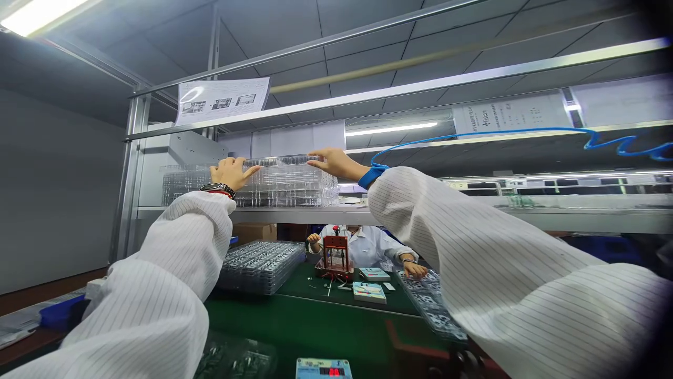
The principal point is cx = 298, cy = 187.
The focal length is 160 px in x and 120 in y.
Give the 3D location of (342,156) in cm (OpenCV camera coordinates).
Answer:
(8.3, -7.8, 30.8)

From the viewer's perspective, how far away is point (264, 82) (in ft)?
1.656

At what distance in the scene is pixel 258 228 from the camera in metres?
2.313

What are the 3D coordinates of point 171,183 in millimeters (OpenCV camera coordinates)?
(-409, -19, 527)

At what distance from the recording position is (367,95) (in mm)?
327

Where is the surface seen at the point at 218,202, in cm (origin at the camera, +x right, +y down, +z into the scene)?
(-12.5, 3.0, 25.6)

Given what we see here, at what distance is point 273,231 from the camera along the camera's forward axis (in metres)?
2.654

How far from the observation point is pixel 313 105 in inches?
13.97

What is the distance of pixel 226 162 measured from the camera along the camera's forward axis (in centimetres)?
39.7

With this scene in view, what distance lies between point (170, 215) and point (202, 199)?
61mm

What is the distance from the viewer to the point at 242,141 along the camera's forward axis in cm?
106.9

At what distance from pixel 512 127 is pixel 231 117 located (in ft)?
3.295

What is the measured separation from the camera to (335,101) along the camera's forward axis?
13.50 inches

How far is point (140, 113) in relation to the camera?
2.034 ft

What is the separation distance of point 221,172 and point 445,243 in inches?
15.43

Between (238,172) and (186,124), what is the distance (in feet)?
1.083
